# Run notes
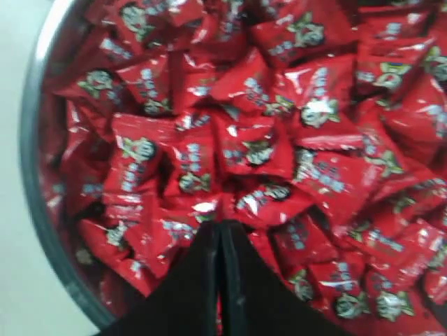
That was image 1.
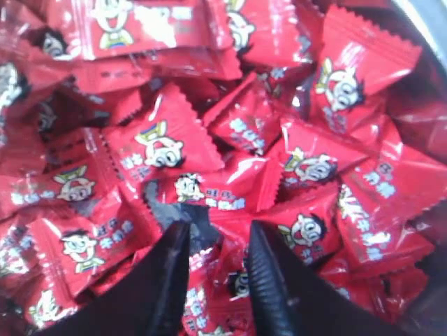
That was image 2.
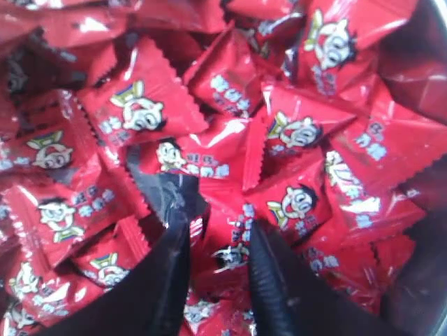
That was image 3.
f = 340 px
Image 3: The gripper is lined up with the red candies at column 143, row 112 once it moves 0.02 m to the left and 0.05 m up.
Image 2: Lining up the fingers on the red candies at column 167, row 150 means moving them 0.02 m to the left and 0.04 m up.
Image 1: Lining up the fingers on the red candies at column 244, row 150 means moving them 0.01 m to the right and 0.02 m up.
